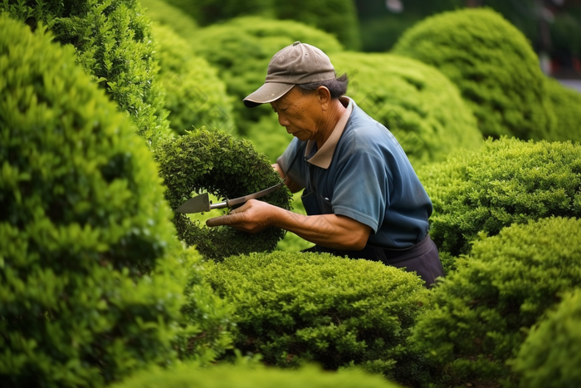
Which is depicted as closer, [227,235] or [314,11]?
[227,235]

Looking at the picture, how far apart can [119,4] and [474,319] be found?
2882mm

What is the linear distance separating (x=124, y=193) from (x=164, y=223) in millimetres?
255

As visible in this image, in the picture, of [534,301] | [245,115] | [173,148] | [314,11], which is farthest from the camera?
[314,11]

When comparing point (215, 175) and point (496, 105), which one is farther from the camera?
point (496, 105)

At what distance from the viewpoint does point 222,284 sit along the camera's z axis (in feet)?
10.5

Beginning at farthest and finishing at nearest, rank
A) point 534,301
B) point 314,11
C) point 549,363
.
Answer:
point 314,11
point 534,301
point 549,363

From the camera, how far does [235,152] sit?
3729 mm

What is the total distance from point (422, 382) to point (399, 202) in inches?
41.5

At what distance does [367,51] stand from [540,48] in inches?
202

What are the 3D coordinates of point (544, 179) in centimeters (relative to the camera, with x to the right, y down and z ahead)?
(166, -9, 399)

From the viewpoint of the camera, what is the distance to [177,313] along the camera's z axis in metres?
2.40

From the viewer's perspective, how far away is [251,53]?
25.7 ft

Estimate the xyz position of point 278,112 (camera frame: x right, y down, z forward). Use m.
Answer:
(-0.07, -0.49, 3.69)

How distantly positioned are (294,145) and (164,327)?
2.01m

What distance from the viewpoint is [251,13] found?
1133cm

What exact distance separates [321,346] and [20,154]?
63.4 inches

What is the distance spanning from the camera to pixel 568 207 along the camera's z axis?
12.4ft

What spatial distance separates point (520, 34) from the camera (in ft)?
31.1

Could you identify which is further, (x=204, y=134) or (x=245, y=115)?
(x=245, y=115)

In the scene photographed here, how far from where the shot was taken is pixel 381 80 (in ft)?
24.1

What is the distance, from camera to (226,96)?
692 centimetres

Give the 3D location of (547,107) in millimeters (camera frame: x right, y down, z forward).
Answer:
(3975, -1336, 9461)
